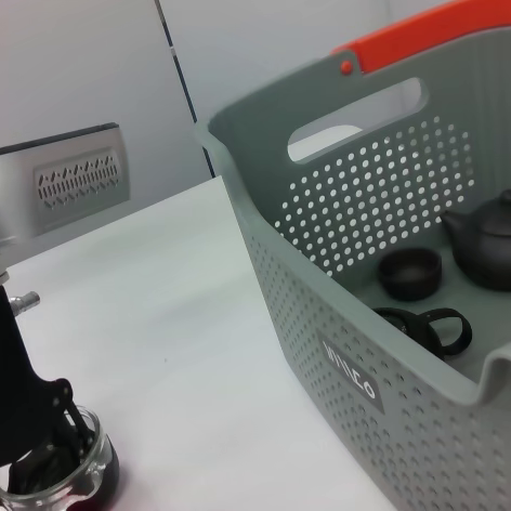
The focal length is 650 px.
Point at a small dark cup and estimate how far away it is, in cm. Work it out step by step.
Pixel: (409, 273)
Opposite edges: (378, 274), (441, 274)
Span in pixels = 441 - 378 = 63 px
Physical span ≈ 4.6 cm
Distance from the camera = focal length · physical span / span in pixels = 650 · 4.6 / 63 = 47.5 cm
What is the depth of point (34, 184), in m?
0.317
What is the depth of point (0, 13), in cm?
80.8
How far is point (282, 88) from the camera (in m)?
0.438
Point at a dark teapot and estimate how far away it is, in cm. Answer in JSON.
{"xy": [506, 245], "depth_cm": 46.6}
